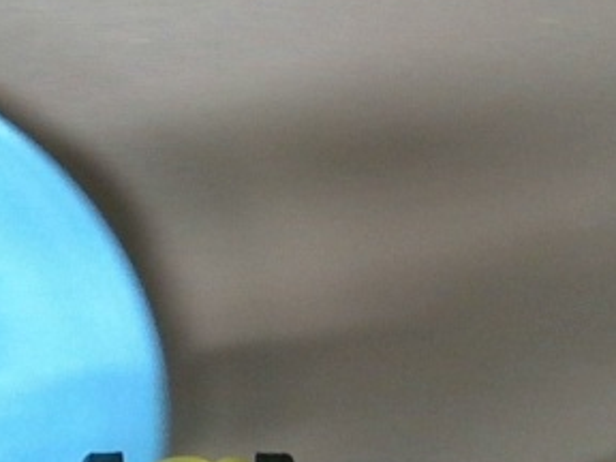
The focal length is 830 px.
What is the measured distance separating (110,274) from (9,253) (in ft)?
0.106

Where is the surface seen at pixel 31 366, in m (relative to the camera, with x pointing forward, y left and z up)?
(0.238, 0.081, -0.040)

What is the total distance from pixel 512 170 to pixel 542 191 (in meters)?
0.011

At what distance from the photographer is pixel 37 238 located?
225 millimetres

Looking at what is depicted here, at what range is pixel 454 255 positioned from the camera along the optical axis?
0.244 m

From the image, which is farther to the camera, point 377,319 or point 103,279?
point 377,319

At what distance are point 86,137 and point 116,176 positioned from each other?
1.4 centimetres

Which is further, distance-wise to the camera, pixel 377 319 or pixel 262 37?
pixel 377 319

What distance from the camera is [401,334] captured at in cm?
24.9

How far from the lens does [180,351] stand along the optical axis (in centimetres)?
24.6

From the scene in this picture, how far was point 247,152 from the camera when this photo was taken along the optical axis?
232mm

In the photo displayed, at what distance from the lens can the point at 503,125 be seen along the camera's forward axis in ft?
0.770

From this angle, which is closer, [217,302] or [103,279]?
[103,279]

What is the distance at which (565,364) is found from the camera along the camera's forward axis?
255 millimetres

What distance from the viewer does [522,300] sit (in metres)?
0.249

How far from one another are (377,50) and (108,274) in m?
0.095

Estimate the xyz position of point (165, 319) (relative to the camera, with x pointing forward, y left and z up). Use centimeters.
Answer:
(24.4, 4.2, -2.6)

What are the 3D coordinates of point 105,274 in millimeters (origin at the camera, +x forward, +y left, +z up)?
(221, 55, -12)

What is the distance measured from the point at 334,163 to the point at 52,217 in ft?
0.260

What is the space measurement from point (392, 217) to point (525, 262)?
0.041 meters

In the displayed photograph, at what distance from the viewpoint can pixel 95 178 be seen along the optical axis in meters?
0.231
